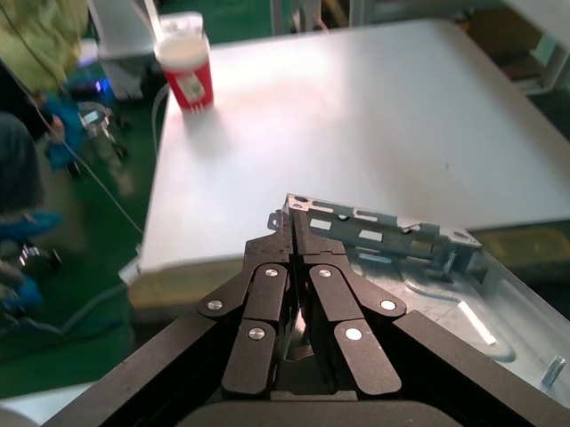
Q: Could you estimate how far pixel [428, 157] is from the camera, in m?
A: 0.51 meters
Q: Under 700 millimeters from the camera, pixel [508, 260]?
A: Yes
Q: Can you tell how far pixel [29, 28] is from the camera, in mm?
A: 1214 millimeters
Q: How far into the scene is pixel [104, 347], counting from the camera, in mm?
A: 1155 millimeters
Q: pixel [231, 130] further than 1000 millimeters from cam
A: No
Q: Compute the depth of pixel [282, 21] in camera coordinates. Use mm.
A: 2108 millimeters
